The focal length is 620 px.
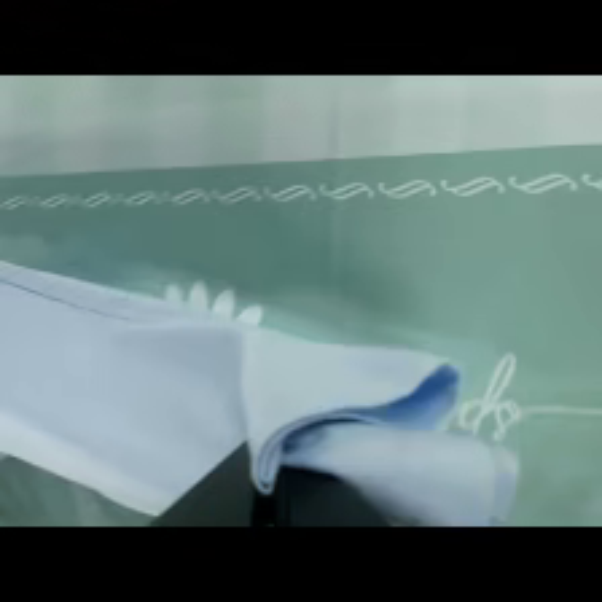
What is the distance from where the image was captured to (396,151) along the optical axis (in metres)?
0.351

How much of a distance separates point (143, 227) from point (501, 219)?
0.733ft

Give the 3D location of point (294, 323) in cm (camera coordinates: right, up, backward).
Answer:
(2.0, 0.6, -37.5)

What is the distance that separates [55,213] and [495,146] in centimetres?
29.3

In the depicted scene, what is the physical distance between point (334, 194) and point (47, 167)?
8.42 inches

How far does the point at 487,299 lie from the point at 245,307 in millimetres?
143

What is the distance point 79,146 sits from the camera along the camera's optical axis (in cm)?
43.0

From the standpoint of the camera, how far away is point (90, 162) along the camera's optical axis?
42.7cm

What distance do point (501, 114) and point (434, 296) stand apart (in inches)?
4.06

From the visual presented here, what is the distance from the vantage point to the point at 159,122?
0.408 m

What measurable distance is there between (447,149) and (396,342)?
111 millimetres

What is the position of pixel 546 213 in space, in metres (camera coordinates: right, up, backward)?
(0.148, 0.063, -0.321)

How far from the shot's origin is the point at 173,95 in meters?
0.405

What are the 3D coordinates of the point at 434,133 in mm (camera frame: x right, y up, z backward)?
(96, 113, -344)

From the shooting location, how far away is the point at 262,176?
1.248 feet

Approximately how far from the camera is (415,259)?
0.345 metres

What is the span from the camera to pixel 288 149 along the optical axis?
37.5cm

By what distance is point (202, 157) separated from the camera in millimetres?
395
